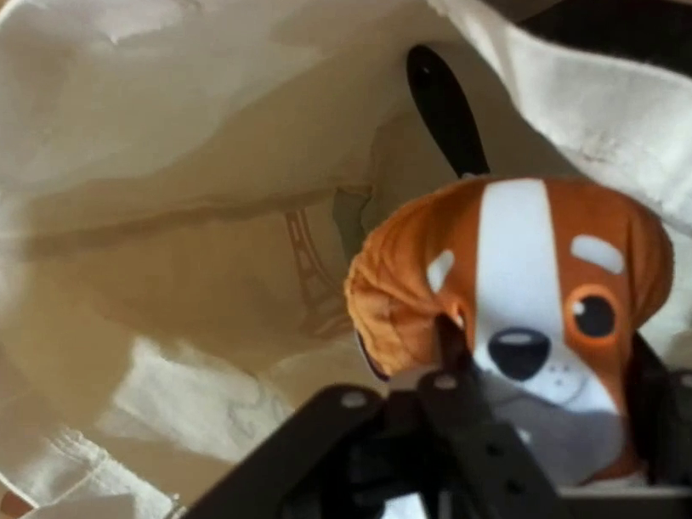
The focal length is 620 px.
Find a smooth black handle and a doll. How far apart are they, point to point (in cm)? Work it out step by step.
Smooth black handle: pixel (446, 114), depth: about 34.8 cm
Doll: pixel (519, 271), depth: about 14.6 cm
Gap across the image: about 9.7 cm
Depth gap = 34.8 - 14.6 = 20.2 cm
Distance = sqrt(gap across the image^2 + depth gap^2) = sqrt(9.7^2 + 20.2^2) = 22.4 cm
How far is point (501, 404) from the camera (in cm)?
13.6
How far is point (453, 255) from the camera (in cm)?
15.2
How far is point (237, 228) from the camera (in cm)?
35.1
